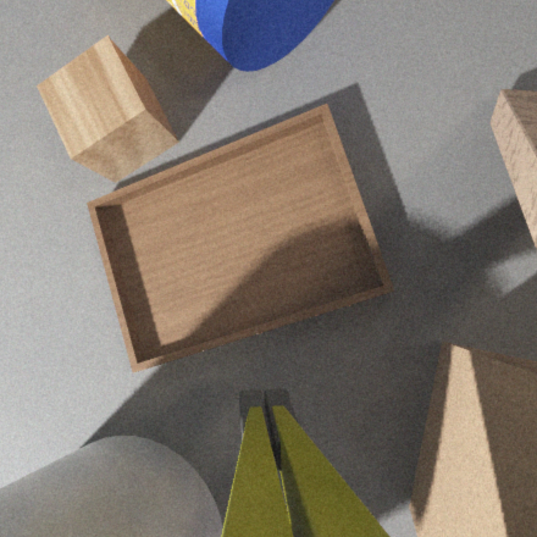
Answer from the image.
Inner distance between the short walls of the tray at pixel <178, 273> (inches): 4.2
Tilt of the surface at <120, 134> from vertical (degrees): 1
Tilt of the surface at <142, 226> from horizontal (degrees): 0
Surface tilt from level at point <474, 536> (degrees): 90
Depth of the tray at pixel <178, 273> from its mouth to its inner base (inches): 0.3
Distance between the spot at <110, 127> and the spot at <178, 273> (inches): 2.6
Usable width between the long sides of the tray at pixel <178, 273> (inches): 2.9
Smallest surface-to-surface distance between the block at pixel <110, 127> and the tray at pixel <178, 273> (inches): 0.3
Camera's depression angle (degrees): 79
